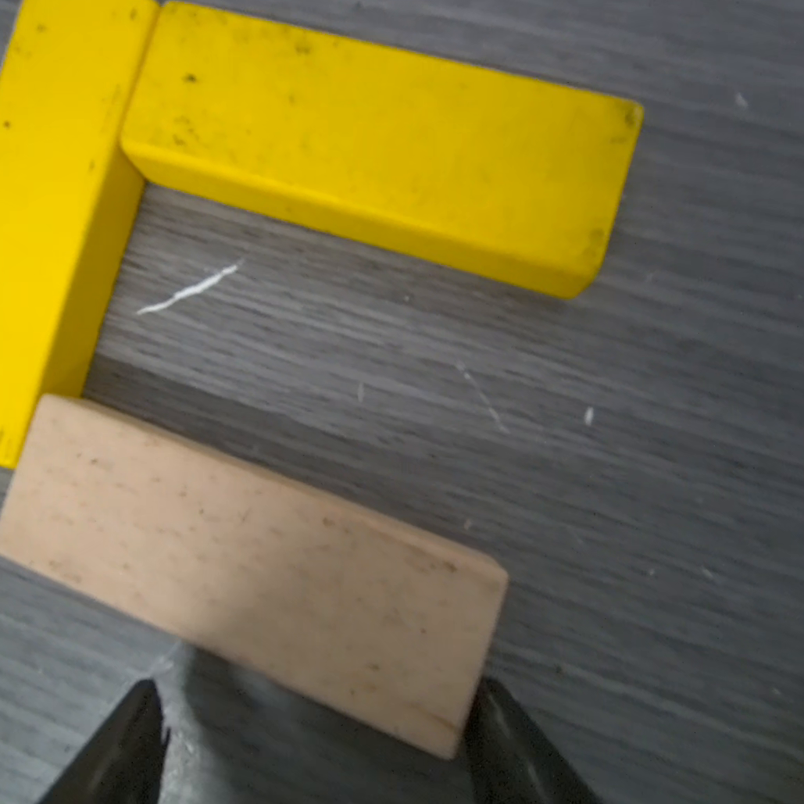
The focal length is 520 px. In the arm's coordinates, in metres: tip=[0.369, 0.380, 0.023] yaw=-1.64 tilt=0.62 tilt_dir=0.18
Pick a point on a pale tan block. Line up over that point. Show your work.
Pale tan block: at (253, 564)
Spot straight below the gripper: (331, 704)
Gap right in the image ≈ -0.012 m
Gap up in the image ≈ 0.024 m
Image right, in the arm's axes = (cos(yaw), sin(yaw)) = (cos(-1.64), sin(-1.64)) = (-0.069, -0.998)
Image up, in the arm's axes = (-sin(yaw), cos(yaw)) = (0.998, -0.069)
Move = gap right × image right + gap up × image up = -0.012 × (-0.069, -0.998) + 0.024 × (0.998, -0.069) = (0.025, 0.010) m
New position = tip + move = (0.369, 0.380) + (0.025, 0.010) = (0.394, 0.390) m
Distance to move = √(0.025² + 0.010²) = 0.027 m
Lined up to begin with (within 0.02 m)? 0.027 ≥ 0.02, so no
